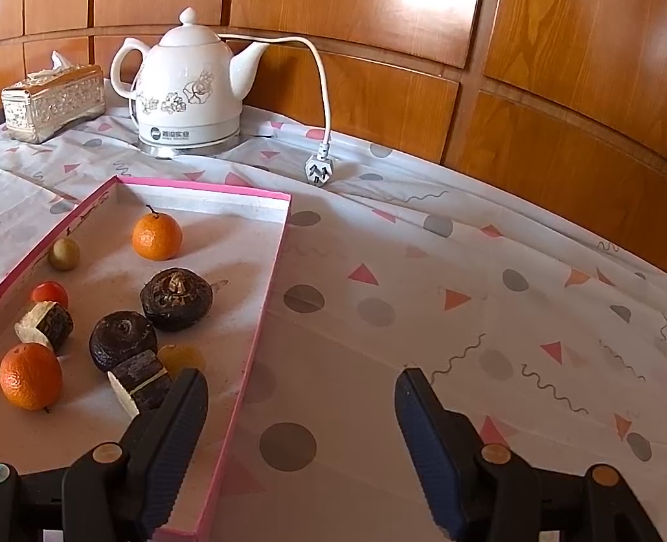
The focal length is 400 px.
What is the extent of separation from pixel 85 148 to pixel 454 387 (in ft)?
1.79

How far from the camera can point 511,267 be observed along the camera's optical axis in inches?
14.77

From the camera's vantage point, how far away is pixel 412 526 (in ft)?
0.56

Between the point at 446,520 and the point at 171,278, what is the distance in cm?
22.2

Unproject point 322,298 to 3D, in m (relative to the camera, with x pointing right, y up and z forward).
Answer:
(-0.008, -0.021, 0.298)

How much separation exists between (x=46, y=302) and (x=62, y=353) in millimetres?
34

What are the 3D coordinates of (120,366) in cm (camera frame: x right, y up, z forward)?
(-10.5, -4.8, 17.5)

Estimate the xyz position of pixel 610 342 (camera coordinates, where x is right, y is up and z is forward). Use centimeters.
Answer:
(27.5, -7.0, 32.0)

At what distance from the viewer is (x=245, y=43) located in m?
0.52

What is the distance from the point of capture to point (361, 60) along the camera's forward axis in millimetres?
476

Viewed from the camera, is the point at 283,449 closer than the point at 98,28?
Yes

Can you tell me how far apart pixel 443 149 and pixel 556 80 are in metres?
0.18

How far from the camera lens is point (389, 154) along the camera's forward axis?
50.3cm

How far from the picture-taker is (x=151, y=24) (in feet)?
1.86

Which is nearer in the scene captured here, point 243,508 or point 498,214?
point 243,508

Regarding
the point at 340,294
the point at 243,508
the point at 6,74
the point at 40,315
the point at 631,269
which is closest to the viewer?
the point at 243,508

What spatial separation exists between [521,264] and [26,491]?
16.29 inches

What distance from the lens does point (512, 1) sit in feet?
1.17

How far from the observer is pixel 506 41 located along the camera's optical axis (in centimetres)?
38.9

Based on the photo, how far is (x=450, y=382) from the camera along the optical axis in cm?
25.7

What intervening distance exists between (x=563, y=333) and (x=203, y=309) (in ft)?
1.01

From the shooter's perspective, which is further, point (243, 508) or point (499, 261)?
point (499, 261)

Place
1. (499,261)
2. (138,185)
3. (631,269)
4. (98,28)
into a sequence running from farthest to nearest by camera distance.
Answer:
(98,28) → (631,269) → (499,261) → (138,185)
